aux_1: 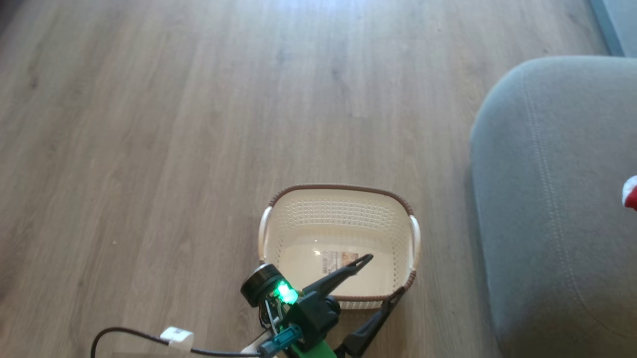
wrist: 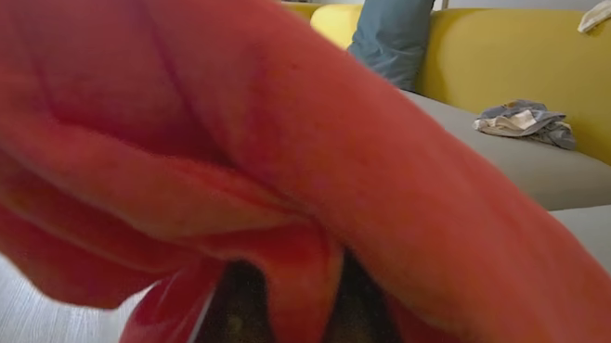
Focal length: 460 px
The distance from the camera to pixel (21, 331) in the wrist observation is 93.4 centimetres.
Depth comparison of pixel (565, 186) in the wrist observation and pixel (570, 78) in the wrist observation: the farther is pixel (570, 78) in the wrist observation.
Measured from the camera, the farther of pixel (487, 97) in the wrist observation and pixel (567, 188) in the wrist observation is pixel (487, 97) in the wrist observation.
